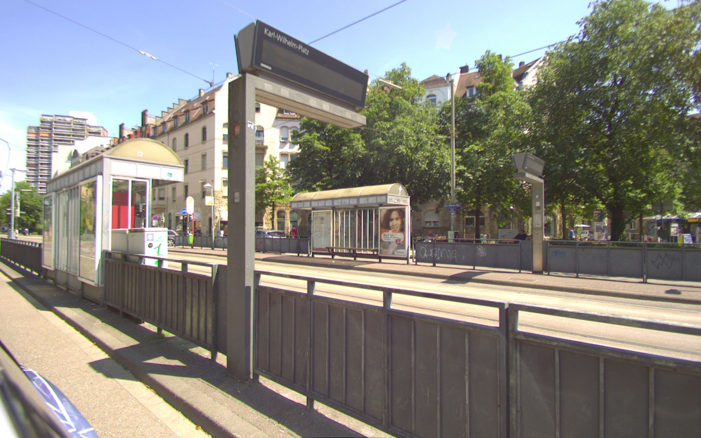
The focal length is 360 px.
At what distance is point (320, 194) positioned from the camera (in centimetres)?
1500

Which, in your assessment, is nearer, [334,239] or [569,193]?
[334,239]

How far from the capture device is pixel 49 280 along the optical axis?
9190 mm

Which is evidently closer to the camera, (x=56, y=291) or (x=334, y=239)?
(x=56, y=291)

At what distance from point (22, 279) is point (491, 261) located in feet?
45.2

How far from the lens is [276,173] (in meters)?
41.0

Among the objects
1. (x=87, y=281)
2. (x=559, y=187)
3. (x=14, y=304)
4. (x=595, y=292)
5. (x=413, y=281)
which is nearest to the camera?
(x=87, y=281)

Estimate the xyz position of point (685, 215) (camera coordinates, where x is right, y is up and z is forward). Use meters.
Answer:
(30.02, 0.17, 32.12)

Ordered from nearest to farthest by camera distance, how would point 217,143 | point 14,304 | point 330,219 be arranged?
point 14,304, point 330,219, point 217,143

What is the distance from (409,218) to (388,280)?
11.6 feet

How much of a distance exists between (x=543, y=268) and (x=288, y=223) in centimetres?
3754

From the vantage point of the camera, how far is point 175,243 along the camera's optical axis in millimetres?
32503

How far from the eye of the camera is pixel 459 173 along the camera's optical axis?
83.1 ft

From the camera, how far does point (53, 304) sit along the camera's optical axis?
6674mm

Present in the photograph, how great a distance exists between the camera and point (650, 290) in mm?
7657

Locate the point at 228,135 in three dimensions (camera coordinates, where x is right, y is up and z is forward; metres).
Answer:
(-1.08, 0.73, 3.35)

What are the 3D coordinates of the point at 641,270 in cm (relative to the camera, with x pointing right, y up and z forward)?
(727, -125, 894)

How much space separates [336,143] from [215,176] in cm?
2074

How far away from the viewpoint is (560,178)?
17.3 meters

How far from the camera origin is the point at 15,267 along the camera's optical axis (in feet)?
44.6

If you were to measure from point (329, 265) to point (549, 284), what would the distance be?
7271mm

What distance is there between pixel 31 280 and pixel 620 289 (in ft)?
48.1
